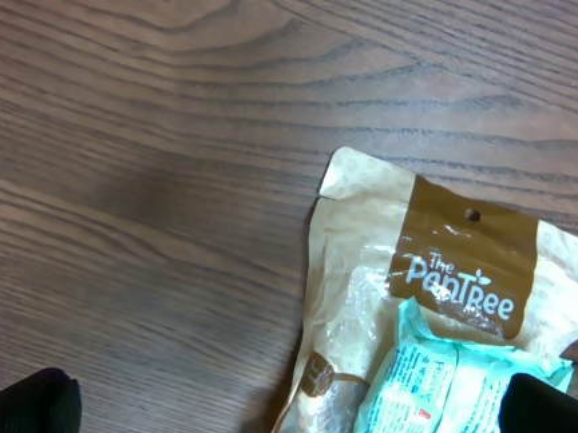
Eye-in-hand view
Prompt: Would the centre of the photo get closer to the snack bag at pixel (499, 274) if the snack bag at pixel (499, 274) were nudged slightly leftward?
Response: Yes

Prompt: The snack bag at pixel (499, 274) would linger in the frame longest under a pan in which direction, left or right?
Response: Right

